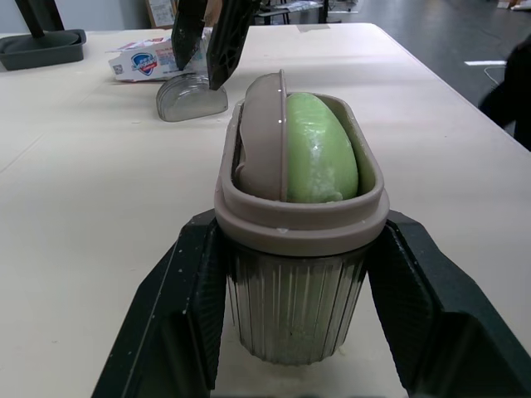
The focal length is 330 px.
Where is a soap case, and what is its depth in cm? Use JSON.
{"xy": [294, 308], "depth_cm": 8.3}
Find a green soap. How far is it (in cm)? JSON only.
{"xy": [319, 149], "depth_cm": 7.6}
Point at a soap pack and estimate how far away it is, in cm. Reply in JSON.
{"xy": [142, 60], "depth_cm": 34.9}
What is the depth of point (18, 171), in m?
0.246
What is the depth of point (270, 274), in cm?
7.5
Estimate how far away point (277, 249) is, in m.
0.069
